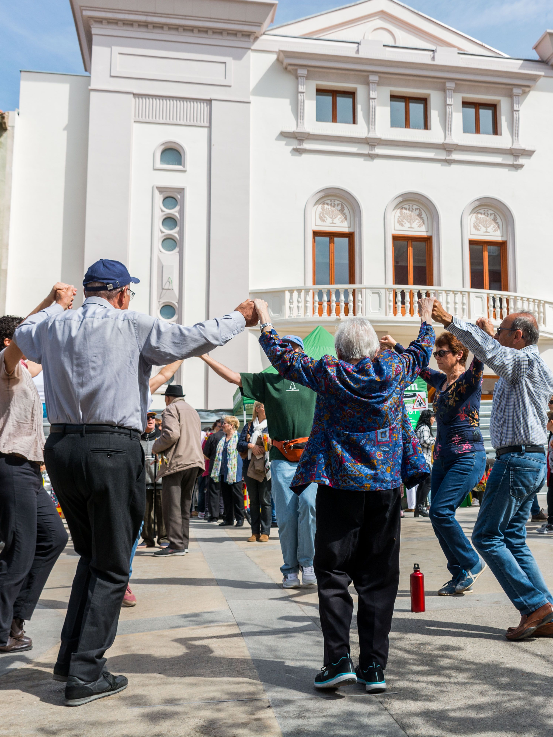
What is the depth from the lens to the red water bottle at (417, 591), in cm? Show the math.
Opposite edges: (416, 563), (418, 612)
True size parallel to the image plane: about 31.1 cm
Size in pixels = sqrt((418 - 416)^2 + (612 - 563)^2) = 49 px
Focal length: about 750 px
Distance = focal length * true size / size in pixels = 750 * 31.1 / 49 = 476.0 cm
